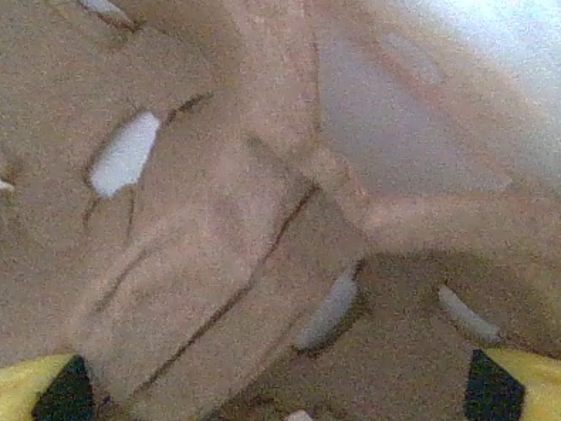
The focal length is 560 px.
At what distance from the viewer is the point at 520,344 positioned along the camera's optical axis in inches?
3.75

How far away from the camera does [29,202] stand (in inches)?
3.98

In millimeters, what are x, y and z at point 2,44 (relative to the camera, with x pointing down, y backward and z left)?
(-29, -94, 49)

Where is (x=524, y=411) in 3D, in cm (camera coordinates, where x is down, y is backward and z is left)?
(2.7, -7.8, -3.3)

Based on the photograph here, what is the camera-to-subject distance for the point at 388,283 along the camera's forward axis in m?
0.098

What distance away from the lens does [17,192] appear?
3.96 inches

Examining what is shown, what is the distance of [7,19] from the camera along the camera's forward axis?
3.67 inches

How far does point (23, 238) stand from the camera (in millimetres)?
102

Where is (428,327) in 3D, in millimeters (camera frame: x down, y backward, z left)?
(21, -101, -26)

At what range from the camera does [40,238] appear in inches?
4.00

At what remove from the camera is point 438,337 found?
3.98 inches

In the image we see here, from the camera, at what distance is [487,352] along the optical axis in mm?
90
